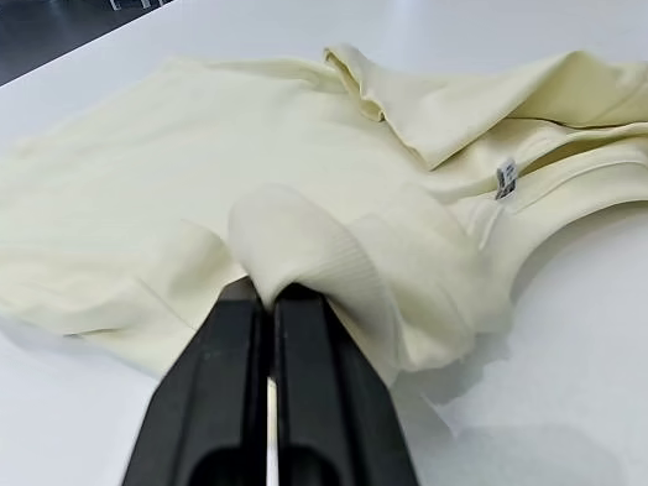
Q: Depth-wise, point column 95, row 102 or point column 134, row 171: which comes first?
A: point column 134, row 171
Q: Depth-wise, point column 398, row 34 or point column 81, row 53: which comes first?
A: point column 398, row 34
Q: Depth-wise, point column 505, row 168 or point column 407, row 24: which comes first?
A: point column 505, row 168
Q: I'd like the distance from the camera to point column 489, row 113. (in m) No need to be exact. Leave out the unit.
A: 0.22
